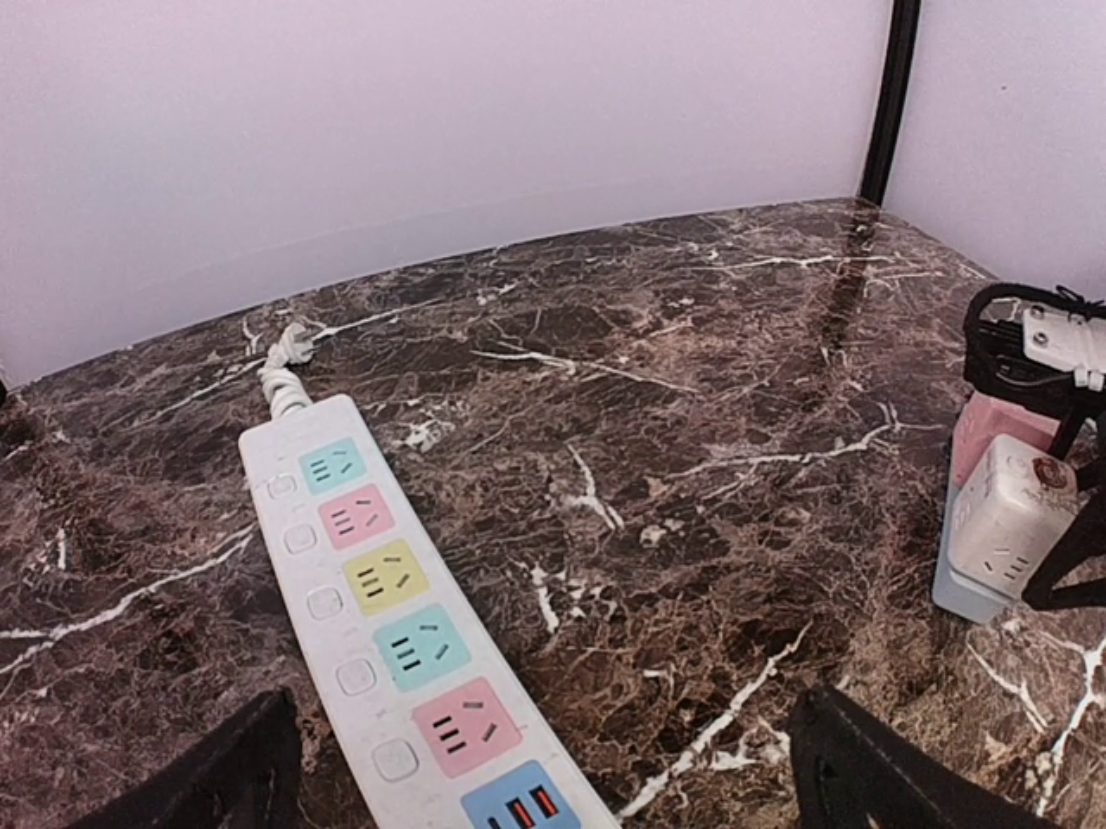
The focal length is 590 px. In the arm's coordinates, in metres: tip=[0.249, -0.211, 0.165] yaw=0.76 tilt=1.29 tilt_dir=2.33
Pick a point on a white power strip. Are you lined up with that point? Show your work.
White power strip: pixel (446, 743)
Spot straight below the gripper: below the picture
Offset right in the picture ≈ -0.038 m
Offset up in the picture ≈ 0.039 m
Picture right, in the arm's axes = (cos(yaw), sin(yaw)) = (cos(0.76), sin(0.76)) = (0.725, 0.689)
Picture up, in the arm's axes = (-sin(yaw), cos(yaw)) = (-0.689, 0.725)
Move = offset right × picture right + offset up × picture up = -0.038 × (0.725, 0.689) + 0.039 × (-0.689, 0.725) = (-0.054, 0.002) m
Target = tip + move = (0.249, -0.211) + (-0.054, 0.002) = (0.195, -0.209) m
Length of the move = √((-0.054)² + 0.002²) = 0.054 m
Lined up (within 0.02 m)? 0.054 ≥ 0.02, so no
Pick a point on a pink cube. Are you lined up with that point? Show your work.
Pink cube: pixel (989, 415)
Spot straight below the gripper: below the picture
Offset right in the picture ≈ 0.245 m
Offset up in the picture ≈ 0.165 m
Picture right, in the arm's axes = (cos(yaw), sin(yaw)) = (cos(0.76), sin(0.76)) = (0.725, 0.689)
Picture up, in the arm's axes = (-sin(yaw), cos(yaw)) = (-0.689, 0.725)
Move = offset right × picture right + offset up × picture up = 0.245 × (0.725, 0.689) + 0.165 × (-0.689, 0.725) = (0.064, 0.288) m
Target = tip + move = (0.249, -0.211) + (0.064, 0.288) = (0.313, 0.077) m
Length of the move = √(0.064² + 0.288²) = 0.295 m
Lined up (within 0.02 m)? 0.295 ≥ 0.02, so no
